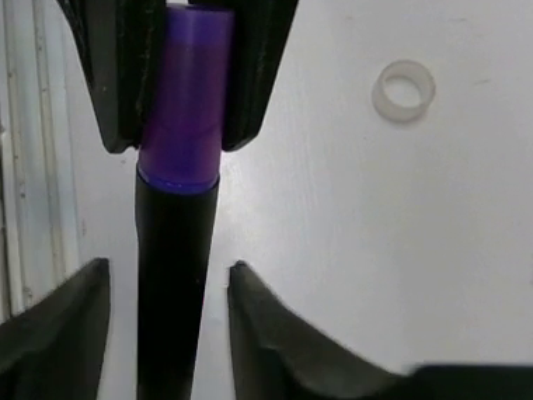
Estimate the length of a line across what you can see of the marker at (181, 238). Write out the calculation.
True size ≈ 1.6 cm
Opposite edges: (138, 234), (211, 241)
Size in pixels = √((211 − 138)² + (241 − 234)²) = 73 px
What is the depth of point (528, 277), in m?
0.460
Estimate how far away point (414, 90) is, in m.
0.500
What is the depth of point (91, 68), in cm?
10.9
